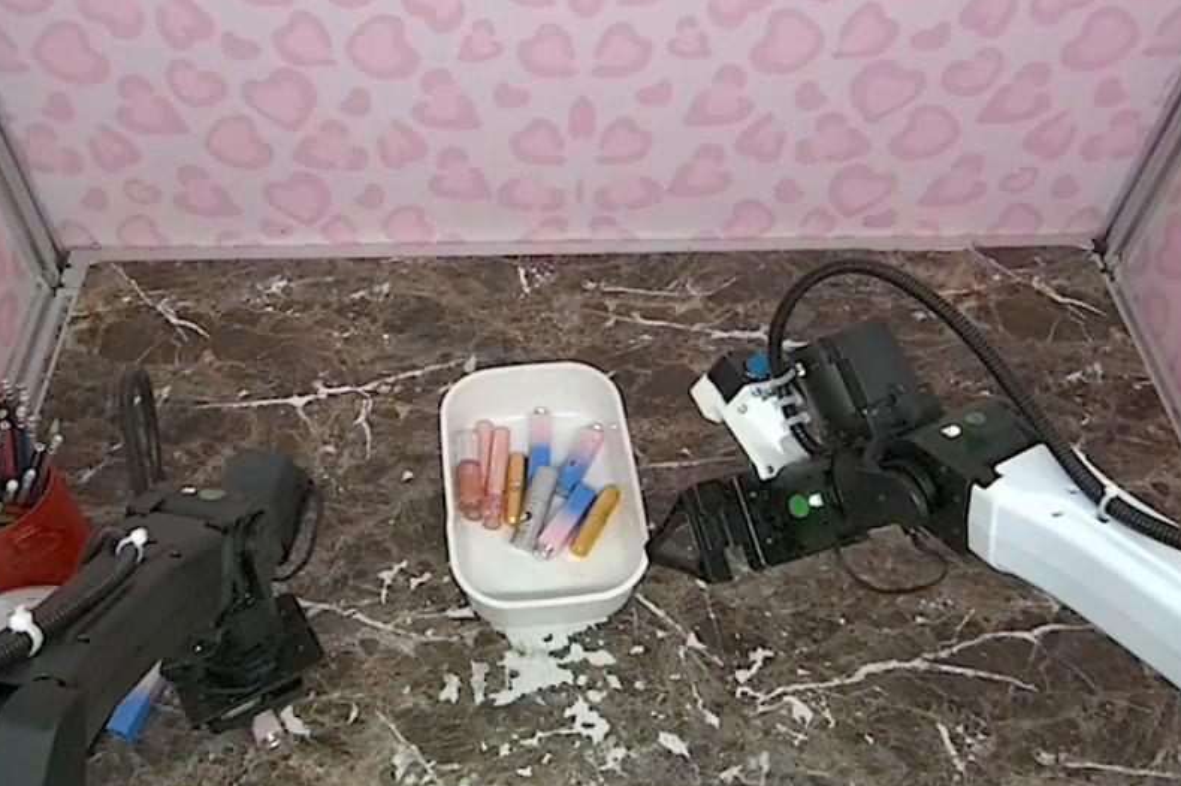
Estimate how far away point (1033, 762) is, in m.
0.88
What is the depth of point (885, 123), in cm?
116.0
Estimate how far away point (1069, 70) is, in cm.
111.3
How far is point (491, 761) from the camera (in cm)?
88.1
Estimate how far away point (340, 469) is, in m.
1.06
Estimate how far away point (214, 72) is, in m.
1.10
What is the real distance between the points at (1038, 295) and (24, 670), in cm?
106.2
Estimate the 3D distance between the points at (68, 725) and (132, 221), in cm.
88.7
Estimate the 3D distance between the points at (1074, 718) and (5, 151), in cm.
111.8
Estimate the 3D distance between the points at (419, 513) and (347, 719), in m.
0.20
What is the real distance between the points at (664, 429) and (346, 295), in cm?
37.8
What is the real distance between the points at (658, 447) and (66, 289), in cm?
68.1
